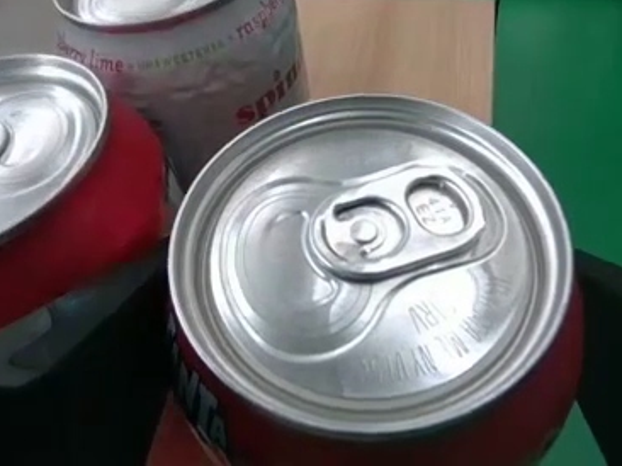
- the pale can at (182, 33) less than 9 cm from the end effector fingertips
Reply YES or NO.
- YES.
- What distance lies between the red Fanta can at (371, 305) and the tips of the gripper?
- Around 4.2 cm.
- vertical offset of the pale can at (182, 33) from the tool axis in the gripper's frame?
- 4.1 cm up.
